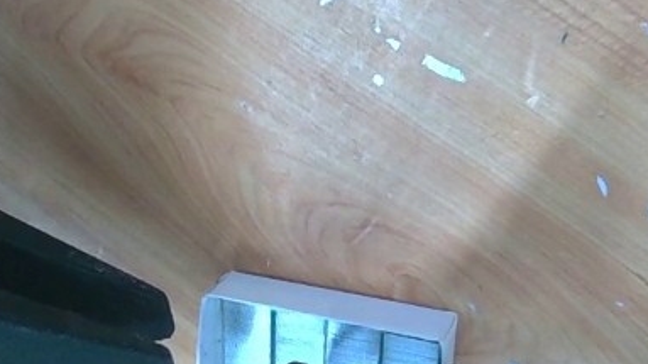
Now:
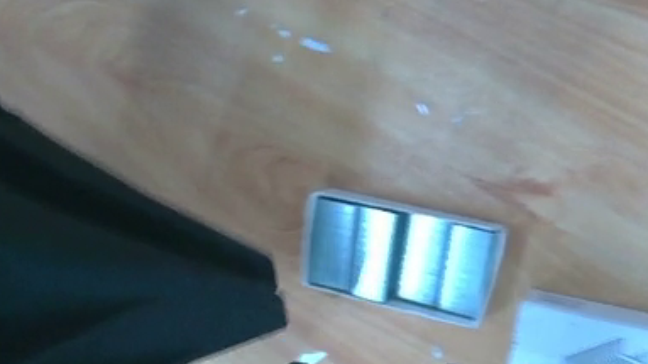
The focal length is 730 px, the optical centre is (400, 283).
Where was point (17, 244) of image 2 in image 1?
moved
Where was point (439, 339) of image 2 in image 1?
out of view
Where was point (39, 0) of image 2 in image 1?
out of view
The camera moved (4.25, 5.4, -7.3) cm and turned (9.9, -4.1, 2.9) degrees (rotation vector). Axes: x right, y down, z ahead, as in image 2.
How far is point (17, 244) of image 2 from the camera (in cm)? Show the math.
Same point in image 1: it moved, so can't triangulate
Estimated depth ≈ 14.4 cm
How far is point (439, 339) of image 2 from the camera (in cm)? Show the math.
Same point in image 1: out of view, so can't triangulate
Estimated depth ≈ 22.9 cm
